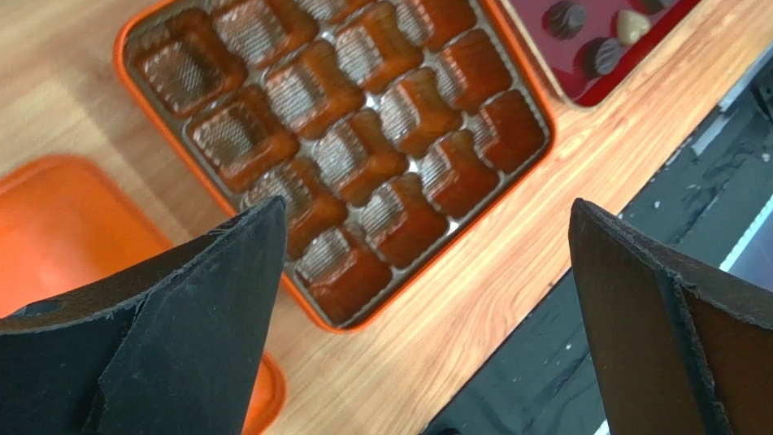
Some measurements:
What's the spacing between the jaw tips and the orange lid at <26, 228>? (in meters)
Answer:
0.221 meters.
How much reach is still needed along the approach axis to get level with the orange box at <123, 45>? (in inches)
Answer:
3.7 inches.
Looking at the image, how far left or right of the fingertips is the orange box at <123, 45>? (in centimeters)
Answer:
Left 13.2 centimeters.
